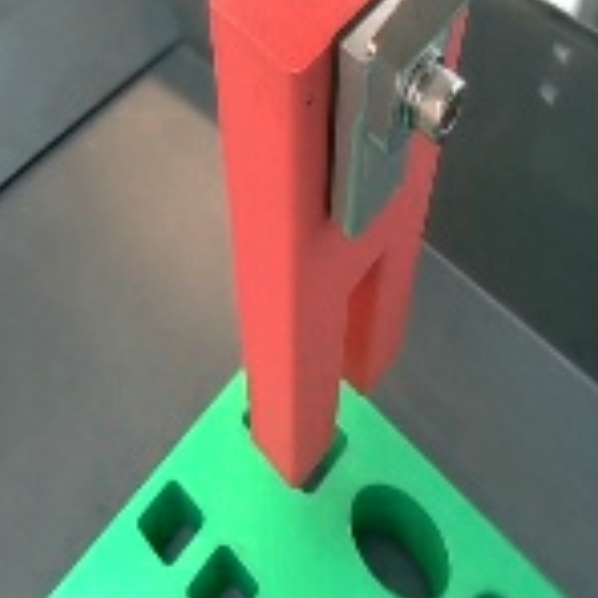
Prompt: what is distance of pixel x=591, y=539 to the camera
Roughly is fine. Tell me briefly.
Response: The estimated depth of pixel x=591, y=539 from the camera is 37 cm.

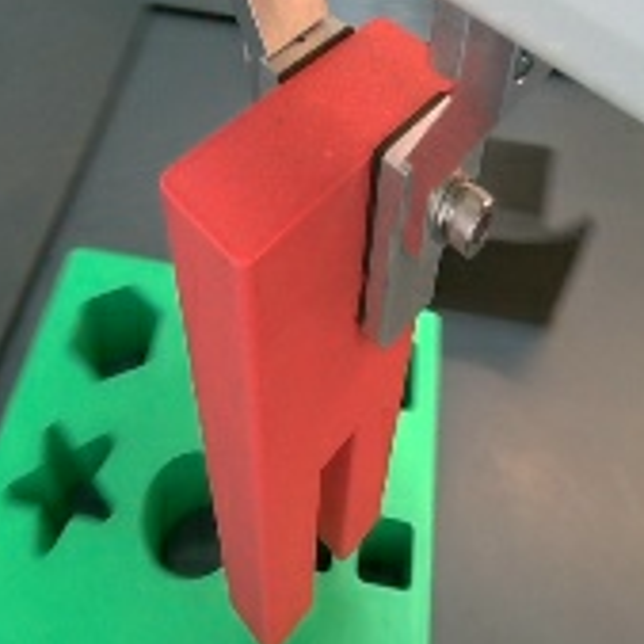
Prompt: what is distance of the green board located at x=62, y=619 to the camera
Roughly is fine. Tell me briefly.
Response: The estimated depth of the green board located at x=62, y=619 from the camera is 26 cm.

